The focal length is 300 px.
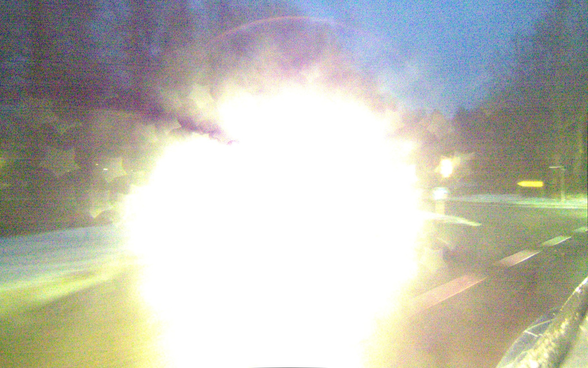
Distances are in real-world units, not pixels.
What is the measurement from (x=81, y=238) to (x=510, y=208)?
20.0 metres

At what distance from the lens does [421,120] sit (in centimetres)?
5942

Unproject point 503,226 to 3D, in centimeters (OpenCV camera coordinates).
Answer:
(712, 147, 1012)

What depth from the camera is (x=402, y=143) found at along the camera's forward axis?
52108mm

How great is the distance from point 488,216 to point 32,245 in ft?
50.4

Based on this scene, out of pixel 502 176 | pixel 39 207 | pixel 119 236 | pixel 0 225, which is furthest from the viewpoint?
pixel 502 176

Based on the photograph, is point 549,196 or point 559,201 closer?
point 559,201

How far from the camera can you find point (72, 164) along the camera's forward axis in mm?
13511

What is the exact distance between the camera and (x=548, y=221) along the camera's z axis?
1115 centimetres

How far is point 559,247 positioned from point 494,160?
27057 mm

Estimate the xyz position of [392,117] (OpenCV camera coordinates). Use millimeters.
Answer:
(15728, -9251, 46630)

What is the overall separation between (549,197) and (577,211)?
7824 millimetres

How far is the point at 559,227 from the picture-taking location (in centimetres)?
973

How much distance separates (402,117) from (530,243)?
50.4 meters

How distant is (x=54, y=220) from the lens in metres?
11.3

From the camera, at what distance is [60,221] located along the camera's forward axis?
11.3m

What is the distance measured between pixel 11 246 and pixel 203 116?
15450 mm

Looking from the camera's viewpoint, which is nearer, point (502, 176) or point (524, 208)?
point (524, 208)

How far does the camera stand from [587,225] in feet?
33.5

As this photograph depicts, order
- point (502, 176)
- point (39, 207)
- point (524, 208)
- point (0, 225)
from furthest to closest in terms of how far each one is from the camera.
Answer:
1. point (502, 176)
2. point (524, 208)
3. point (39, 207)
4. point (0, 225)

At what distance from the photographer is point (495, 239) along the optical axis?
7978 millimetres

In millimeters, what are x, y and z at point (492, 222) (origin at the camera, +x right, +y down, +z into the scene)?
(7534, 1495, 11324)
